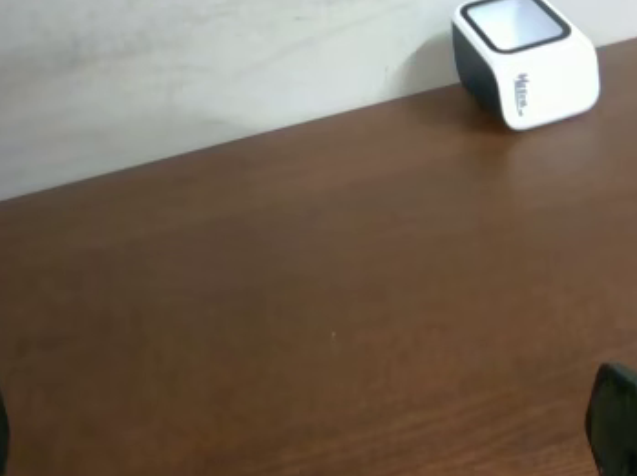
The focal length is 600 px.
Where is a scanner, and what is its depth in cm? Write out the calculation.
Location: (530, 59)
Edges: (458, 76), (590, 41)
Span in pixels = sqrt((590 - 458)^2 + (76 - 41)^2) = 137 px
True span: about 12.0 cm
Distance from the camera = focal length * true span / span in pixels = 600 * 12.0 / 137 = 52.6 cm
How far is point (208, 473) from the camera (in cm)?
29.0
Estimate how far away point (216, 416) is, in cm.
31.9
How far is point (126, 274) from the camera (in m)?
0.457
